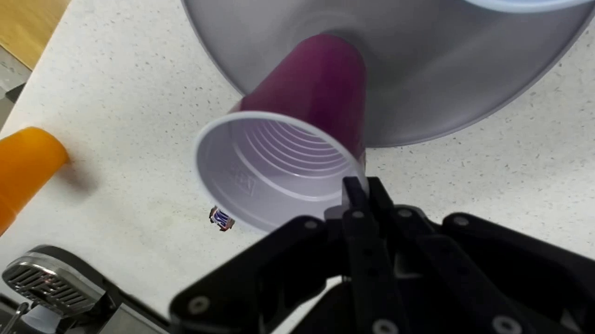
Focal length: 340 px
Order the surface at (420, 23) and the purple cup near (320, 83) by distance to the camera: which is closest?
The purple cup near (320, 83).
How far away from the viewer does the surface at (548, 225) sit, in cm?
32.1 cm.
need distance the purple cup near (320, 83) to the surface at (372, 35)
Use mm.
96 mm.
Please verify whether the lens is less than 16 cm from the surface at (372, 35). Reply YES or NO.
NO.
